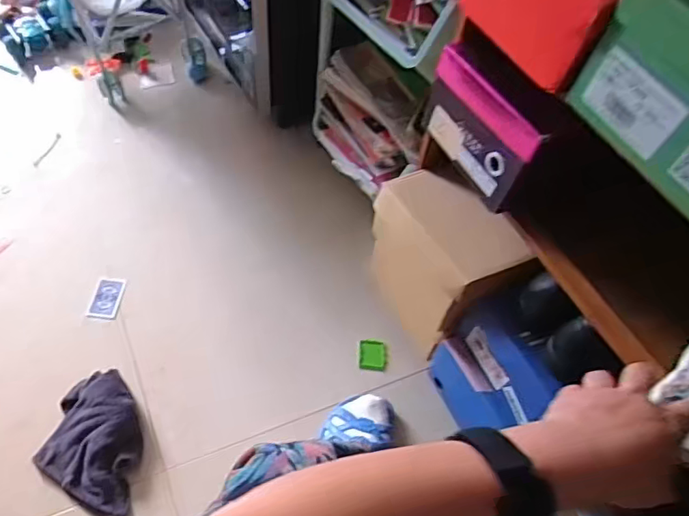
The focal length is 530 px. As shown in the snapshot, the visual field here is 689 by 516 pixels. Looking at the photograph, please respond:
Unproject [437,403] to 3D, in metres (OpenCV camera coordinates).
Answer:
(0.142, 0.240, 0.877)

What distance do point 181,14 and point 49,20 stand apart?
414mm

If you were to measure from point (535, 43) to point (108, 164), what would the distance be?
95.1 centimetres

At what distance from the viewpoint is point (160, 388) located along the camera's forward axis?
851mm

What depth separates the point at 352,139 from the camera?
1.048m

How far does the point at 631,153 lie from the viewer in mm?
489

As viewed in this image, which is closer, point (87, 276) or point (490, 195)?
point (490, 195)

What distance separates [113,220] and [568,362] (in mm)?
879

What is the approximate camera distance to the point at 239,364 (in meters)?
0.861

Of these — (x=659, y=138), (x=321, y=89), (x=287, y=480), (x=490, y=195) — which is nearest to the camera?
(x=287, y=480)

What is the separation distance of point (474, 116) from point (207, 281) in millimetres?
554

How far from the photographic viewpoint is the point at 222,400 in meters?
0.840

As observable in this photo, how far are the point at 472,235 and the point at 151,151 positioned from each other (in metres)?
0.817

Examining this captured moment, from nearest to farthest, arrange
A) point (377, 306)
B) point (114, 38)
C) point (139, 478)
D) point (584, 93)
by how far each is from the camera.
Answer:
1. point (584, 93)
2. point (139, 478)
3. point (377, 306)
4. point (114, 38)

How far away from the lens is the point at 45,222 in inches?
41.09

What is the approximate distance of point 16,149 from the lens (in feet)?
3.830

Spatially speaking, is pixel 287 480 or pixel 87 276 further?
pixel 87 276

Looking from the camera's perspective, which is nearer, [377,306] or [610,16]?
[610,16]

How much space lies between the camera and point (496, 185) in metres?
0.653

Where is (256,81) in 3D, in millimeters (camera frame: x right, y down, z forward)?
(-196, -372, 1131)

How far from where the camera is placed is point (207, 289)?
0.955 m

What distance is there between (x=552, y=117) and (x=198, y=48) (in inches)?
42.38

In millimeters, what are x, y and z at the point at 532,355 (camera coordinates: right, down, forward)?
(226, 125, 700)
